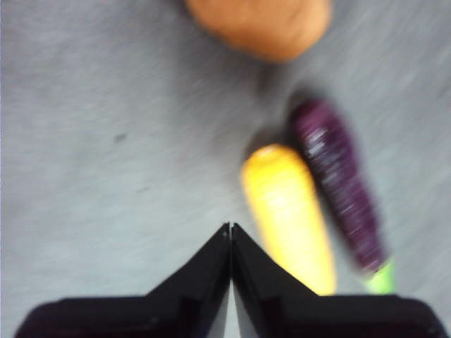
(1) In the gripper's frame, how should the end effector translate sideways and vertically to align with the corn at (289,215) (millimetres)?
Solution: right 39 millimeters, down 33 millimeters
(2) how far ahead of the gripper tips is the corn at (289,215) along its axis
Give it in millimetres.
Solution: 76 millimeters
